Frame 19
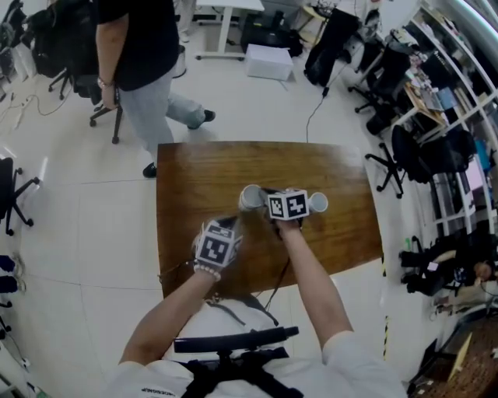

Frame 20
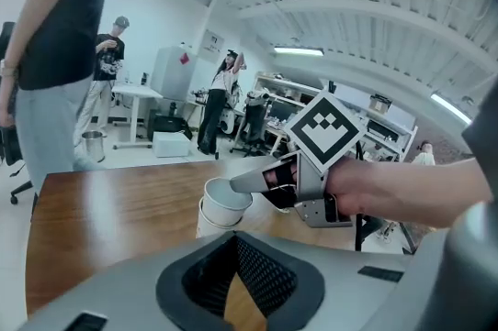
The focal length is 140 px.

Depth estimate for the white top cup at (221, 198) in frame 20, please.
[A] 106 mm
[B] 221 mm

[B] 221 mm

